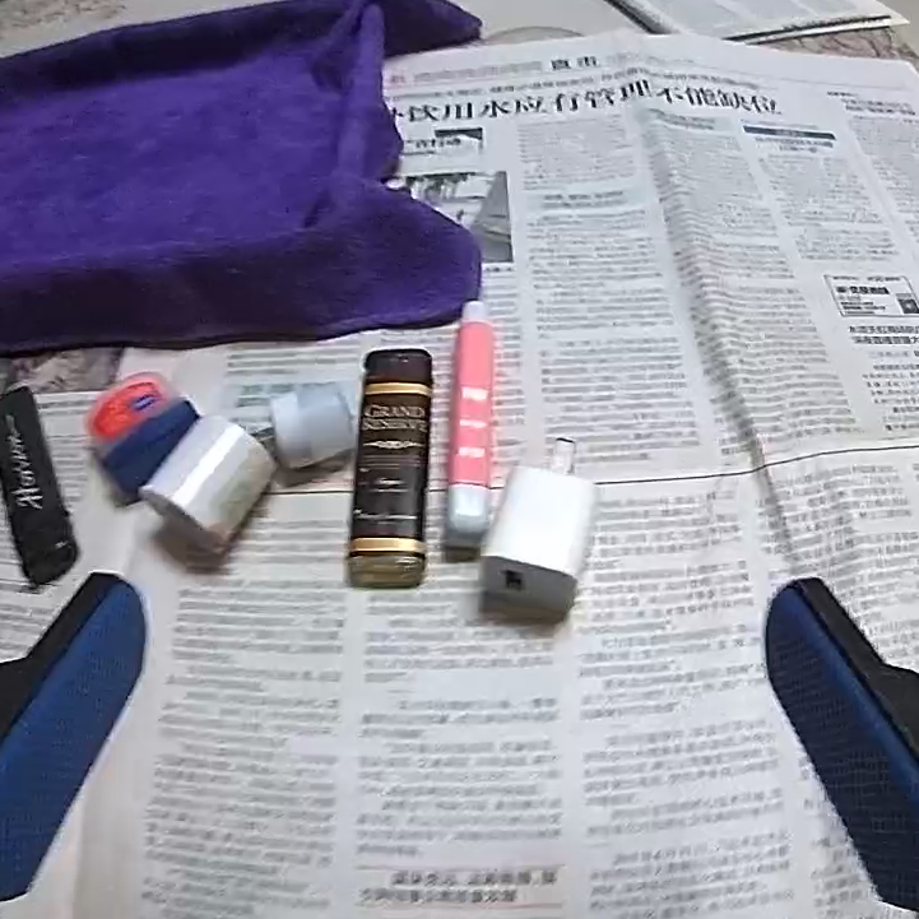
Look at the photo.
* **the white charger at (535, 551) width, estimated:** 1 in
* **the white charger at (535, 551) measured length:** 2 in
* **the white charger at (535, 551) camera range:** 8 in
